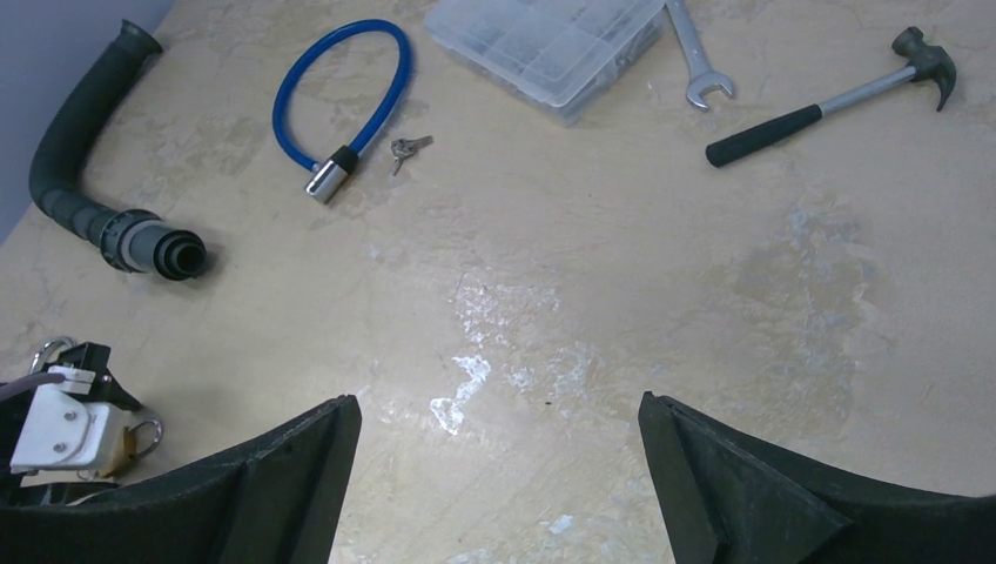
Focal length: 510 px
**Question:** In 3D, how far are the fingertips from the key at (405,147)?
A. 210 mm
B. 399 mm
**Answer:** B

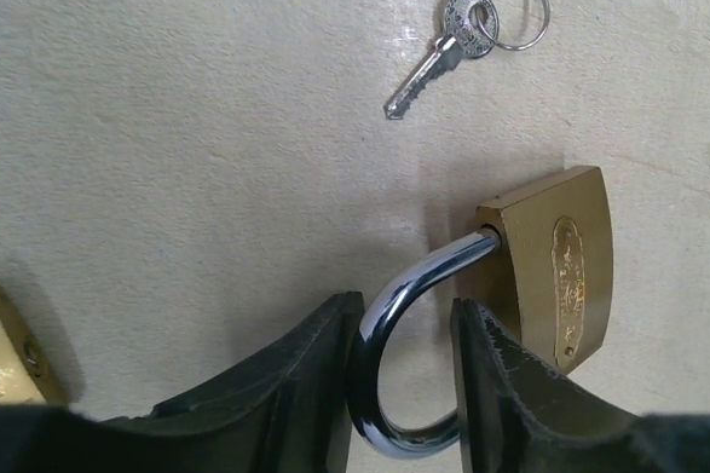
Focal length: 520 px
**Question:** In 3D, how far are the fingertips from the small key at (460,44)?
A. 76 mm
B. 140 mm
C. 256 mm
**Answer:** A

